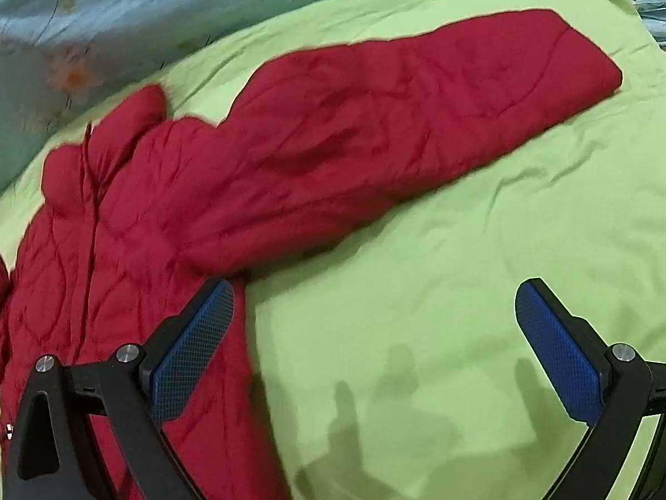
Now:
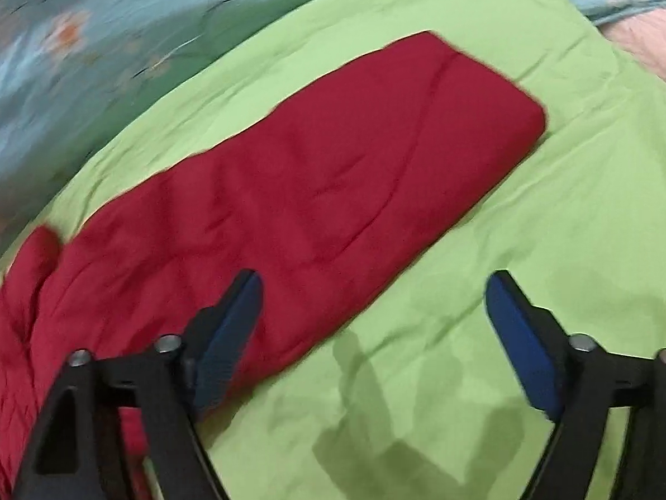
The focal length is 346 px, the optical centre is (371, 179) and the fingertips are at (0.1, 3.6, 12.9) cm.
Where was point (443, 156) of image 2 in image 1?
[560, 80]
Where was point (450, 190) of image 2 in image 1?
[563, 99]
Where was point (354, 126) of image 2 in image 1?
[504, 49]
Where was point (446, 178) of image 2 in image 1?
[561, 92]
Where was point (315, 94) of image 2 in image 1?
[472, 26]
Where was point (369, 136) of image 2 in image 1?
[514, 56]
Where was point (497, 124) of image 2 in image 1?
[596, 72]
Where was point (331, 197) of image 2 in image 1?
[491, 83]
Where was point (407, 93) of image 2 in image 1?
[539, 39]
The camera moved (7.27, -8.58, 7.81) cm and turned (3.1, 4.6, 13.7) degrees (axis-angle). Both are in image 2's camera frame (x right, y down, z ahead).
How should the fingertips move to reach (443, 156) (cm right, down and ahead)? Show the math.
In image 1: (560, 80)
Lens distortion: too large to triangulate
Depth ≈ 17.8 cm
Right of the camera = (x - centre x) × depth / focal length = (443 - 371) × 17.8 / 346 = 3.7 cm
Down from the camera = (y - centre y) × depth / focal length = (156 - 179) × 17.8 / 346 = -1.2 cm
From the fingertips = (right, down, depth) - fingertips = (3.7, -1.2, 17.8) - (0.1, 3.6, 12.9) = (3.6, -4.8, 4.9) cm
Between the fingers? no
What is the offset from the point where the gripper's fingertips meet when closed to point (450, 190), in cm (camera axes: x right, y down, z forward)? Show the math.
In image 1: (563, 99)
Lens distortion: too large to triangulate
Depth ≈ 17.2 cm
Right of the camera = (x - centre x) × depth / focal length = (450 - 371) × 17.2 / 346 = 3.9 cm
Down from the camera = (y - centre y) × depth / focal length = (190 - 179) × 17.2 / 346 = 0.5 cm
From the fingertips = (right, down, depth) - fingertips = (3.9, 0.5, 17.2) - (0.1, 3.6, 12.9) = (3.8, -3.1, 4.3) cm
Between the fingers? no
